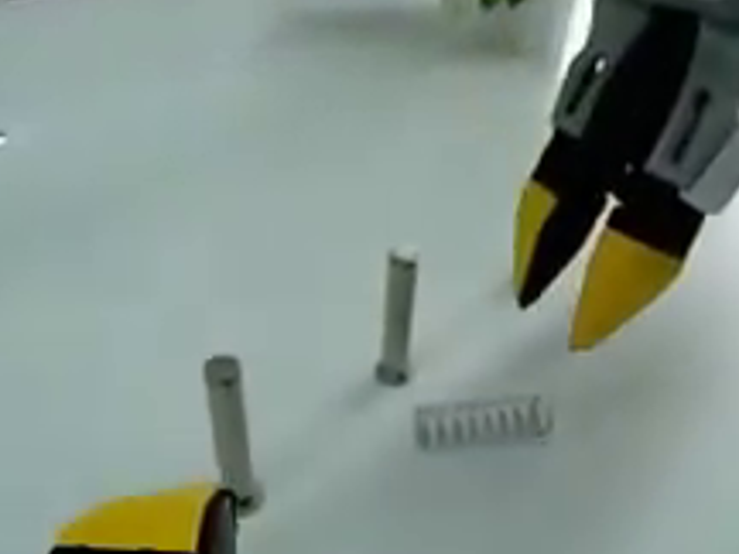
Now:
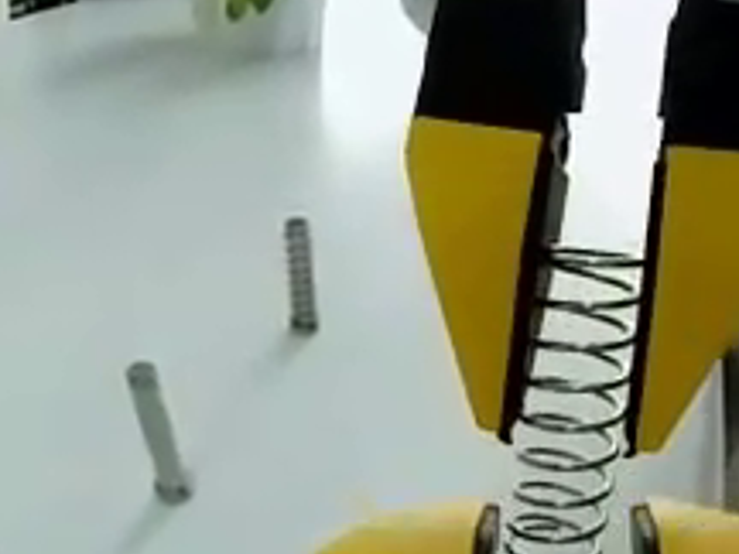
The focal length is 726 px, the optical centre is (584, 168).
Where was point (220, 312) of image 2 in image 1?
[456, 245]
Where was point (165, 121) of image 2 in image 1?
[411, 84]
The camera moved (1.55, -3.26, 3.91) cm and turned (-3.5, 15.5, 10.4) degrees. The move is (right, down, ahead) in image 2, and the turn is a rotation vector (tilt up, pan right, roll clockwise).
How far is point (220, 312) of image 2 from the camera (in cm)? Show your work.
Same point in image 1: (456, 245)
Lens distortion: too large to triangulate
Estimated depth ≈ 33.5 cm
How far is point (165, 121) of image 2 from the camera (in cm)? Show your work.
Same point in image 1: (411, 84)
Lens distortion: too large to triangulate
Estimated depth ≈ 59.0 cm
